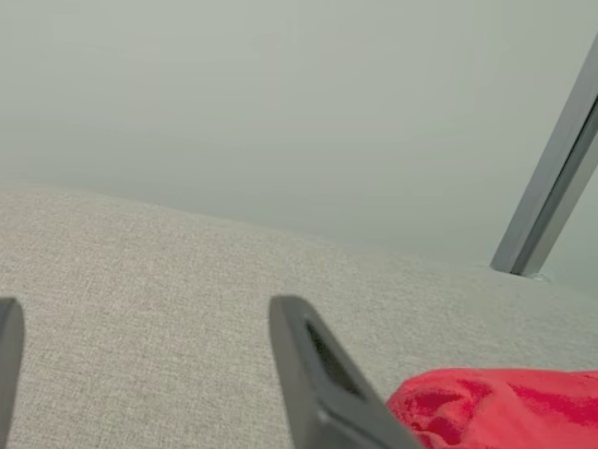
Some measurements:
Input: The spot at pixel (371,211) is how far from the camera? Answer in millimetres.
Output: 827
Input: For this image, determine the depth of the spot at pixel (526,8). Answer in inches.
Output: 29.5
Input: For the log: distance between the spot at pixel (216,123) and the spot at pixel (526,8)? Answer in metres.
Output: 0.358
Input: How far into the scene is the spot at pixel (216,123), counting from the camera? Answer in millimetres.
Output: 774
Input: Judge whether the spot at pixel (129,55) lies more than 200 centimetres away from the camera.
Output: No.
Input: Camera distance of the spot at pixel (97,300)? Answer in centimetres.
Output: 35.7
